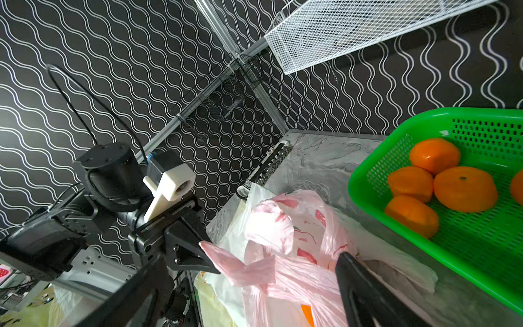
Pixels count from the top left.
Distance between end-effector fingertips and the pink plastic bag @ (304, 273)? The gap is 13.9 centimeters.
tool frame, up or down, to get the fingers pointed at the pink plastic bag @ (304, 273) You'd move down.
